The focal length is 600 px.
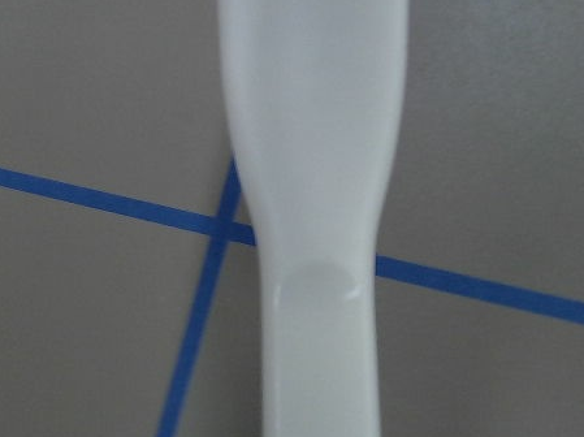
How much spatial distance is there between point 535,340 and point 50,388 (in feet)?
0.821

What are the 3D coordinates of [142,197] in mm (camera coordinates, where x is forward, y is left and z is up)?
(324, 81, 12)

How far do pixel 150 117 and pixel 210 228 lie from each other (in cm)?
7.1

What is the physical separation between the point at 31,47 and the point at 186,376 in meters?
0.209

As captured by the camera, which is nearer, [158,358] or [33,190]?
[158,358]

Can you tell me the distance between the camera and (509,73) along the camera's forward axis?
301 millimetres

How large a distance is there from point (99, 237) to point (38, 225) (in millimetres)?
38

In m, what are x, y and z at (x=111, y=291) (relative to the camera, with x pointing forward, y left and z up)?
(0.321, 0.098, -0.040)

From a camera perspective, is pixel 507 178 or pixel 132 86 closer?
pixel 507 178

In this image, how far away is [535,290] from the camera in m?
0.288

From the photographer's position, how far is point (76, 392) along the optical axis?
318 millimetres

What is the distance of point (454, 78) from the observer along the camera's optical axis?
0.305 m

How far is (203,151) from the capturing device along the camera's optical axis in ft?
1.056

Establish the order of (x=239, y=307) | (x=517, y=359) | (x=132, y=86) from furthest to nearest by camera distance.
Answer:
(x=132, y=86) > (x=239, y=307) > (x=517, y=359)

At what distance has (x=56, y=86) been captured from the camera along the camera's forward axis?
34.0 cm

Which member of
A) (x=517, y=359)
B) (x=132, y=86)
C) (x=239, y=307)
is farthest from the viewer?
(x=132, y=86)

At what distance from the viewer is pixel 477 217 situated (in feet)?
0.971

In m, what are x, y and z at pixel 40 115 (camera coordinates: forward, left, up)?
(0.340, 0.144, 0.059)

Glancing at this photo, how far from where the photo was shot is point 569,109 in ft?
0.967

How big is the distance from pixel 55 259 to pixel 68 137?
2.73 inches

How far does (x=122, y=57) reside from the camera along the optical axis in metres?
0.336

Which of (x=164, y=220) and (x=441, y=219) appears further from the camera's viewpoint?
(x=164, y=220)

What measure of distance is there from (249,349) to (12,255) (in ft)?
0.479
